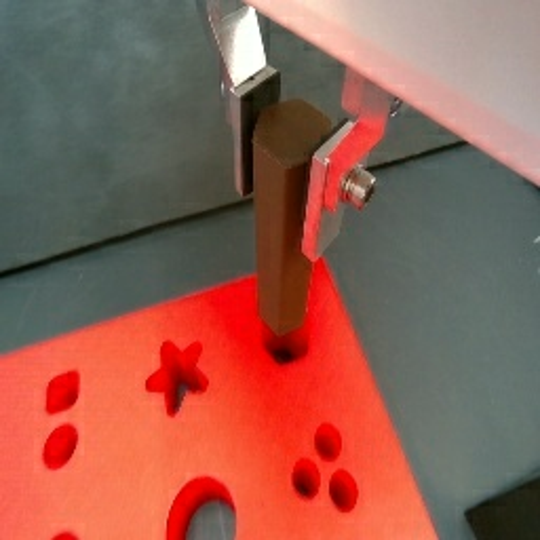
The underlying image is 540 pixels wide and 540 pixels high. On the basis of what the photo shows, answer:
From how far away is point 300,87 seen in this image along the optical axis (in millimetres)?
335

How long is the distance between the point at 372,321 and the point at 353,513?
0.134 m

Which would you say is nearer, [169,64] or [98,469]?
[98,469]

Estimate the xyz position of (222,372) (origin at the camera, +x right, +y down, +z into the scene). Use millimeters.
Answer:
(-25, 46, 203)

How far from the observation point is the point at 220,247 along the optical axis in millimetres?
315

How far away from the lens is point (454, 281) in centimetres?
29.7

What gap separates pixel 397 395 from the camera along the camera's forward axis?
0.248m

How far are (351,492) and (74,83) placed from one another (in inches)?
12.57

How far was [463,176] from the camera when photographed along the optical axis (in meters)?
0.366

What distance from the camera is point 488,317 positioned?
0.280m

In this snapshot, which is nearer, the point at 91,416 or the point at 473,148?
the point at 91,416

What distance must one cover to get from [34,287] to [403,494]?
12.30 inches

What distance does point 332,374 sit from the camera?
0.203 metres

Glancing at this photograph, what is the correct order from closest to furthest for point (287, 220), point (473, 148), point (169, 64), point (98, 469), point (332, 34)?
point (332, 34) < point (287, 220) < point (98, 469) < point (169, 64) < point (473, 148)

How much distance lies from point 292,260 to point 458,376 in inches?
7.24

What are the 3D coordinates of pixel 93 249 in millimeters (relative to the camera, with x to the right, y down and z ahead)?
(-162, -16, 313)

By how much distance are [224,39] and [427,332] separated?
0.782 feet

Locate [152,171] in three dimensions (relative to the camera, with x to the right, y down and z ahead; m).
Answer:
(-0.105, -0.071, 0.311)

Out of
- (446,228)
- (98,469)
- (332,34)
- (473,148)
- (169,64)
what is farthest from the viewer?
(473,148)

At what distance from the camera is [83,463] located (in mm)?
178

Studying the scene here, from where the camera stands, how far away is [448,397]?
9.74 inches

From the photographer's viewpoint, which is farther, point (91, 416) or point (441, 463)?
point (441, 463)
